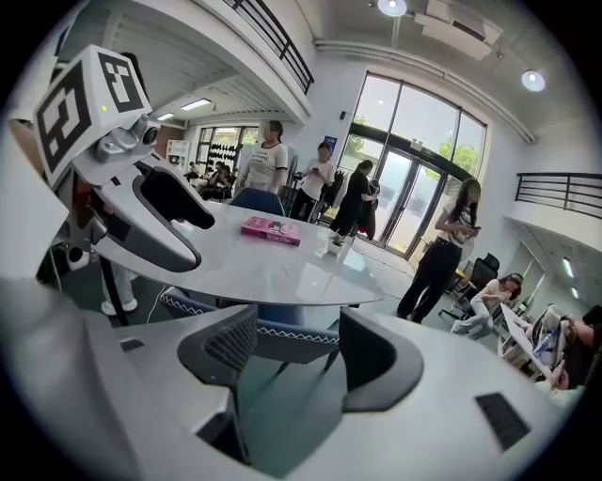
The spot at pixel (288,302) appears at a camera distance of 31.7 cm.
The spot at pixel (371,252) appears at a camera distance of 301.3 cm.
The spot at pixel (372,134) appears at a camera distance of 269.3 cm.
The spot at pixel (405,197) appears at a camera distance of 289.6 cm.
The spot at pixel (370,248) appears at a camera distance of 319.3 cm.
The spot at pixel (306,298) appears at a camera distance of 34.2 cm.
